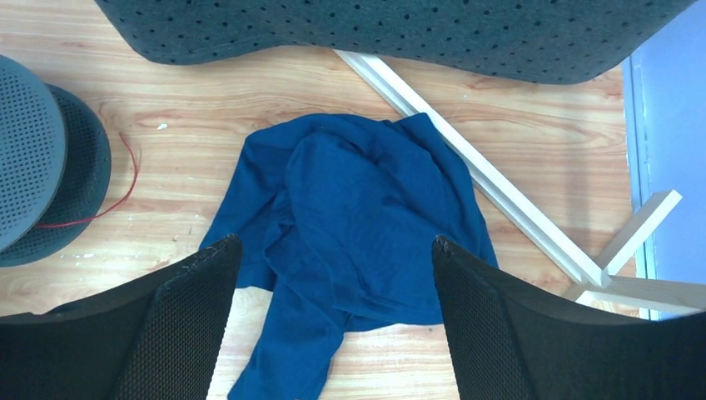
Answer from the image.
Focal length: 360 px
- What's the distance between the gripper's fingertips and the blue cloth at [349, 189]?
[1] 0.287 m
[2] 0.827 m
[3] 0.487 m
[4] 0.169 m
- [4] 0.169 m
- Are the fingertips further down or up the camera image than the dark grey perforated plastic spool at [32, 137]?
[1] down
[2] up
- [1] down
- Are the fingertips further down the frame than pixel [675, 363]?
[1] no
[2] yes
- [1] no
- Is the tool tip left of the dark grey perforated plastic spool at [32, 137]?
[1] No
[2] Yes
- [1] No
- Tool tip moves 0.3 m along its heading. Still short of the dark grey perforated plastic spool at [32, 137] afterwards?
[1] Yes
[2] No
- [2] No
